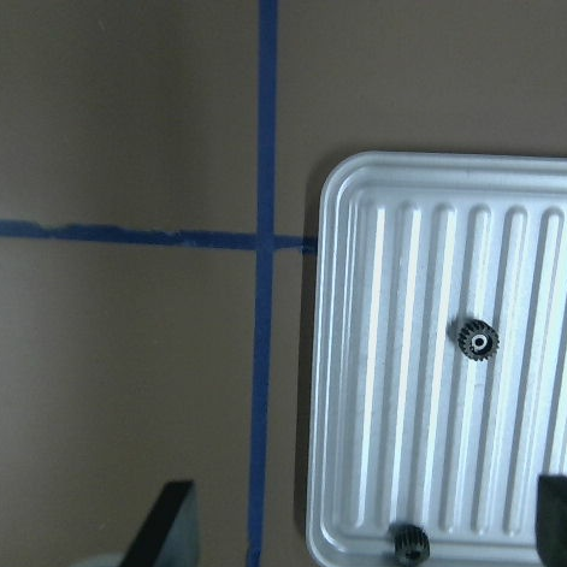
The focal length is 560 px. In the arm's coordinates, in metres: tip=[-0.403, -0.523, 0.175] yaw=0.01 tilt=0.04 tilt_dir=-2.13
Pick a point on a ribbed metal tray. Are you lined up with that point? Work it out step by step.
Ribbed metal tray: pixel (555, 252)
Spot straight below the gripper: (348, 344)
Error right in the picture ≈ 0.117 m
Error up in the picture ≈ 0.053 m
Picture right, in the arm's axes = (cos(yaw), sin(yaw)) = (cos(0.01), sin(0.01)) = (1.000, 0.010)
Picture up, in the arm's axes = (-sin(yaw), cos(yaw)) = (-0.010, 1.000)
Move = error right × picture right + error up × picture up = 0.117 × (1.000, 0.010) + 0.053 × (-0.010, 1.000) = (0.116, 0.054) m
Target = tip + move = (-0.403, -0.523) + (0.116, 0.054) = (-0.287, -0.469) m
Distance to move = √(0.116² + 0.054²) = 0.128 m
Lined up (within 0.02 m)? 0.128 ≥ 0.02, so no
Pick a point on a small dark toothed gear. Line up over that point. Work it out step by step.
Small dark toothed gear: pixel (478, 337)
Spot straight below the gripper: (348, 344)
Error right in the picture ≈ 0.074 m
Error up in the picture ≈ 0.004 m
Picture right, in the arm's axes = (cos(yaw), sin(yaw)) = (cos(0.01), sin(0.01)) = (1.000, 0.010)
Picture up, in the arm's axes = (-sin(yaw), cos(yaw)) = (-0.010, 1.000)
Move = error right × picture right + error up × picture up = 0.074 × (1.000, 0.010) + 0.004 × (-0.010, 1.000) = (0.074, 0.005) m
Target = tip + move = (-0.403, -0.523) + (0.074, 0.005) = (-0.329, -0.518) m
Distance to move = √(0.074² + 0.005²) = 0.074 m
Lined up before the move (within 0.02 m)? 0.074 ≥ 0.02, so no
